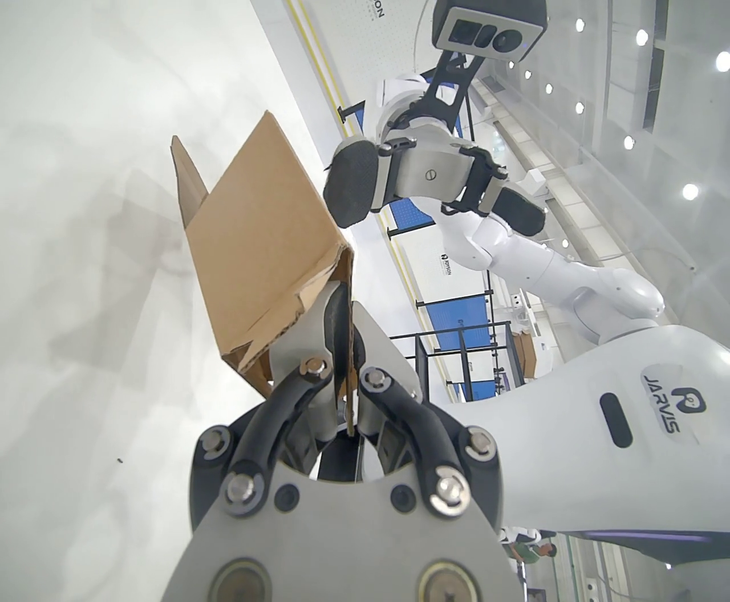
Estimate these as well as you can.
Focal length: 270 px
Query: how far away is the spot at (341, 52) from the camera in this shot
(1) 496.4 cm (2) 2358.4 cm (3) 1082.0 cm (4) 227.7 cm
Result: 4
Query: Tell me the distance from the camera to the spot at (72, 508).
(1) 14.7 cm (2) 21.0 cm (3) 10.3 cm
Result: 1
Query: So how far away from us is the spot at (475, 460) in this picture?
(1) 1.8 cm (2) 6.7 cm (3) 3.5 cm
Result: 2
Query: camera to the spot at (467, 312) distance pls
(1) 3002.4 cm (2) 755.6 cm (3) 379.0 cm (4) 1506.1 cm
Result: 3
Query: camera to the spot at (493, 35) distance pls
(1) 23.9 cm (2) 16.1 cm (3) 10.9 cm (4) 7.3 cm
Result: 2
